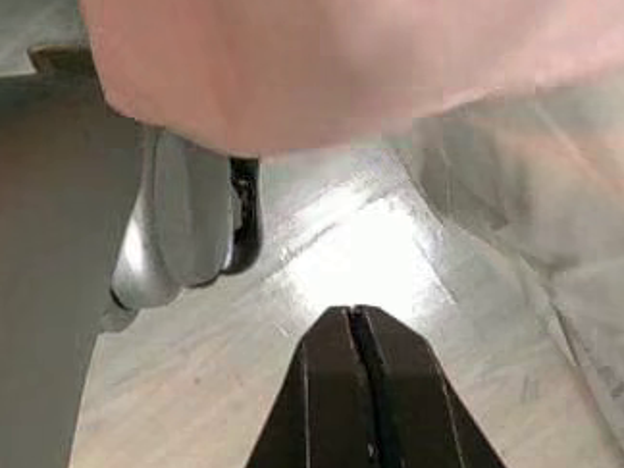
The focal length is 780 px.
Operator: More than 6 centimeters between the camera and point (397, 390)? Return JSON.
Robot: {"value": true}
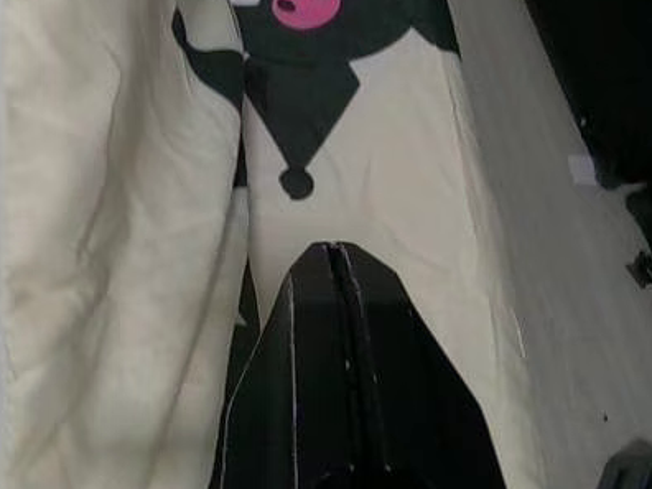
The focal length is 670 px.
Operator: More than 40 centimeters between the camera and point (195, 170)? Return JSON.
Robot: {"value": false}
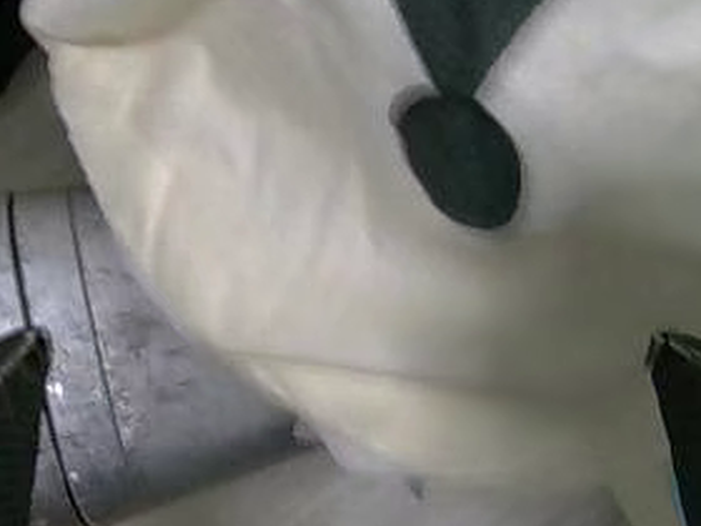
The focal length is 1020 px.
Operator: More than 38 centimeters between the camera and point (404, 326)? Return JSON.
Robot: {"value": false}
